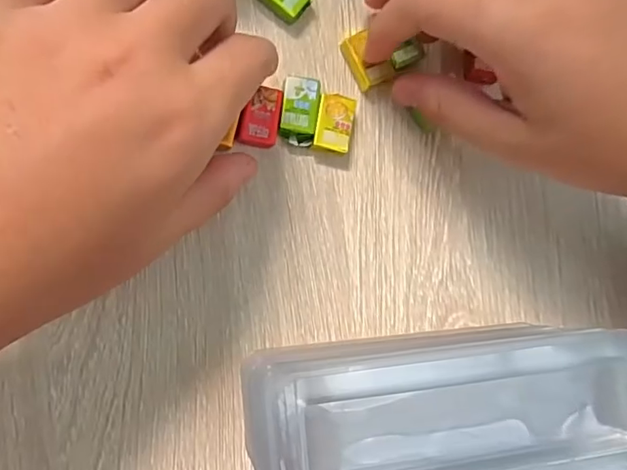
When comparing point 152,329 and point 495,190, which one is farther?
point 495,190

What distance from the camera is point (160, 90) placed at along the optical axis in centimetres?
14.5

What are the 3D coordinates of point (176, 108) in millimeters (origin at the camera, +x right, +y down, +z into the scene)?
(-40, -37, 146)

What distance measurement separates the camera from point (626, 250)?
277mm

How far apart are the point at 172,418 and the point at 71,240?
0.367 ft

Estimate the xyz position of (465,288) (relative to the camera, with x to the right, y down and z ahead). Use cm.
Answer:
(7.1, 2.5, 25.3)

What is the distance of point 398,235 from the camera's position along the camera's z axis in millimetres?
247

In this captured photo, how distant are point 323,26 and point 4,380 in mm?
211

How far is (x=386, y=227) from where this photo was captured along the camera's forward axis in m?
0.245

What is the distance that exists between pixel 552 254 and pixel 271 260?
0.459 ft

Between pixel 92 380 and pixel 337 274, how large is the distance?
117 mm

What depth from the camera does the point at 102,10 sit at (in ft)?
0.479

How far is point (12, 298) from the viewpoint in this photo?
12.9 cm

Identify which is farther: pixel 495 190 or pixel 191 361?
pixel 495 190

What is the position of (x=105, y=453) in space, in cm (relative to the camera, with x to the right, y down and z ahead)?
(-8.7, 9.2, 20.7)

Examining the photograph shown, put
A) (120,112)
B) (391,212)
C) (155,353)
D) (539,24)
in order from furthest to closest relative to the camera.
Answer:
1. (391,212)
2. (155,353)
3. (539,24)
4. (120,112)

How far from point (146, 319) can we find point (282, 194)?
82 millimetres

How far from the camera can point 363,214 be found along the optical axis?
0.797 feet

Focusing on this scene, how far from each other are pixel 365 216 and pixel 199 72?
0.114m

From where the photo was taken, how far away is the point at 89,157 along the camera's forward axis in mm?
135

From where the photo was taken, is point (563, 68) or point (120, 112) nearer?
point (120, 112)

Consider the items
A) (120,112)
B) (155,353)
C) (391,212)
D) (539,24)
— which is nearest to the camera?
(120,112)

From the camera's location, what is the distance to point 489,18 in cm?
18.5
